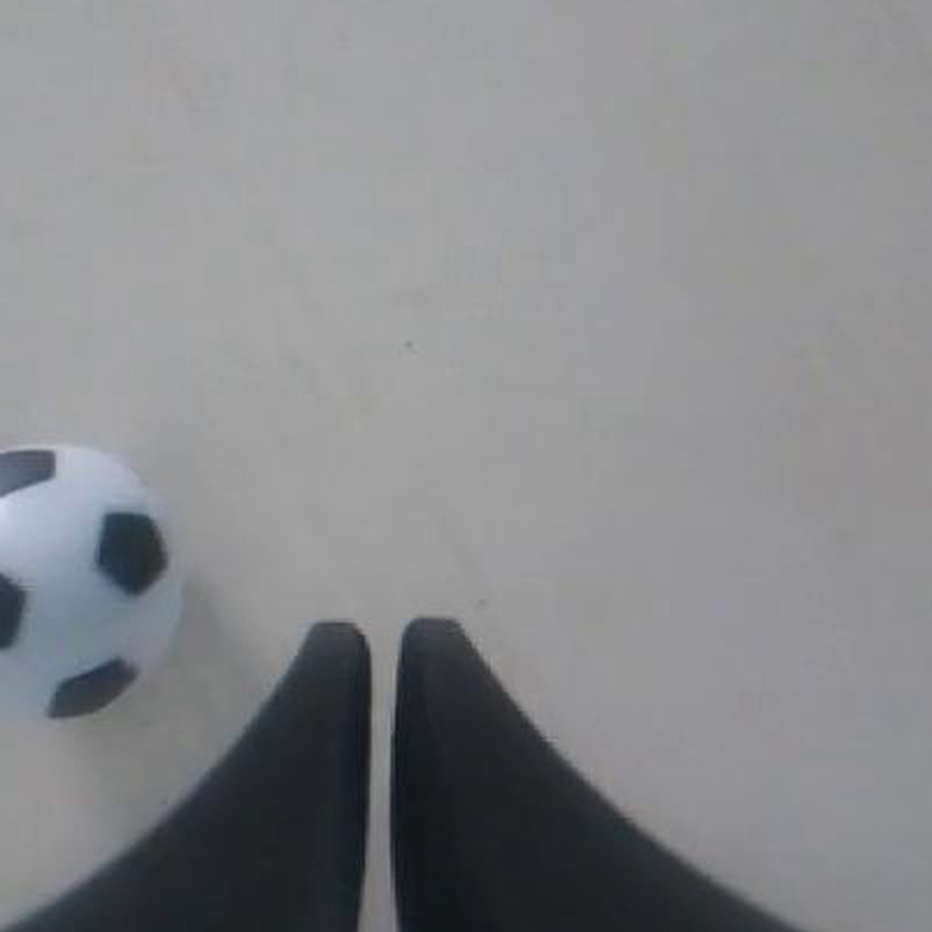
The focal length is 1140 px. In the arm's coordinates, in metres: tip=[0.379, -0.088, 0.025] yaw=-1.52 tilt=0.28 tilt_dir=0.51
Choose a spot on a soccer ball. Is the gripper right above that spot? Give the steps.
Soccer ball: pixel (36, 565)
Where the gripper would land: (435, 652)
Gap right in the picture: about -0.042 m
Gap up in the picture: about 0.018 m
Picture right, in the arm's axes = (cos(yaw), sin(yaw)) = (cos(-1.52), sin(-1.52)) = (0.051, -0.999)
Picture up, in the arm's axes = (-sin(yaw), cos(yaw)) = (0.999, 0.051)
Move = gap right * picture right + gap up * picture up = -0.042 * (0.051, -0.999) + 0.018 * (0.999, 0.051) = (0.016, 0.043) m
Goal = tip + move = (0.379, -0.088) + (0.016, 0.043) = (0.395, -0.045) m
Distance to move = sqrt(0.016^2 + 0.043^2) = 0.046 m
Lined up (within 0.02 m)? 0.046 >= 0.02, so no
